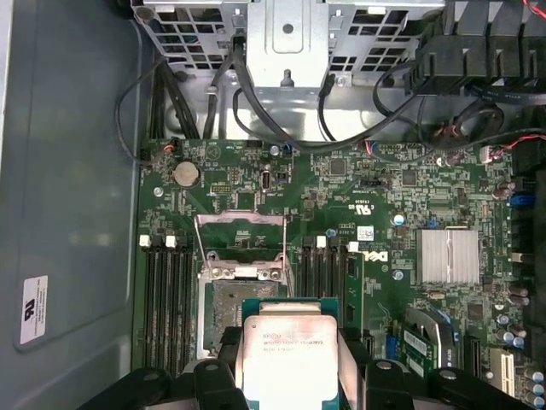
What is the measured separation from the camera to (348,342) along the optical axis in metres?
0.14

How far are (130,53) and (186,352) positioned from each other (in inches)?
9.37

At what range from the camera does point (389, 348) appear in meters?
0.26

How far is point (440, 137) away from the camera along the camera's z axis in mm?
270

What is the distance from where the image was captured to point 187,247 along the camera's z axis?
26.7 cm

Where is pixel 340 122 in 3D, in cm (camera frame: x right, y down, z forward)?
(6.0, -7.4, 29.2)

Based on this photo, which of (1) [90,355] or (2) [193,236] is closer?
(1) [90,355]

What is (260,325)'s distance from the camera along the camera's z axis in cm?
15.5

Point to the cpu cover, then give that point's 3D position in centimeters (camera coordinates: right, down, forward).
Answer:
(247, 219), at (-1.9, 0.9, 27.4)

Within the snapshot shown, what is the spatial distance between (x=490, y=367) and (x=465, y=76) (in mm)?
216

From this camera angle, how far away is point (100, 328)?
0.739ft

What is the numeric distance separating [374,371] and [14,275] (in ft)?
0.51

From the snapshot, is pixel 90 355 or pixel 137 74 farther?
pixel 137 74

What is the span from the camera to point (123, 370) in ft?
0.86

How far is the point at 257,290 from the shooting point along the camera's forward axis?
26.6 cm

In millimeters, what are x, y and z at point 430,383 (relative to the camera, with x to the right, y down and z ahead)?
(49, 54, 103)

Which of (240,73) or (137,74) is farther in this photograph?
(137,74)

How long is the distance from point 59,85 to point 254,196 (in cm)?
15.0
